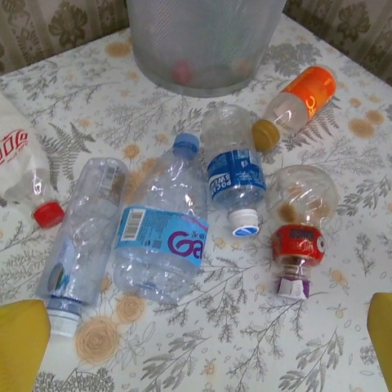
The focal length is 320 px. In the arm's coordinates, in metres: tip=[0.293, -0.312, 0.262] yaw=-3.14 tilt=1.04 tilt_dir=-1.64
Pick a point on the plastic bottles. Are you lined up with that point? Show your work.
Plastic bottles: pixel (160, 237)
Going straight down, the gripper lands at: (173, 374)
Error right in the picture: about -0.020 m
Error up in the picture: about 0.114 m
Picture right, in the arm's axes = (cos(yaw), sin(yaw)) = (cos(-3.14), sin(-3.14)) = (-1.000, -0.002)
Picture up, in the arm's axes = (-sin(yaw), cos(yaw)) = (0.002, -1.000)
Move = error right * picture right + error up * picture up = -0.020 * (-1.000, -0.002) + 0.114 * (0.002, -1.000) = (0.020, -0.114) m
New position = tip + move = (0.293, -0.312) + (0.020, -0.114) = (0.313, -0.426) m
Distance to move = sqrt(0.020^2 + (-0.114)^2) = 0.116 m
Lined up (within 0.02 m)? 0.116 >= 0.02, so no
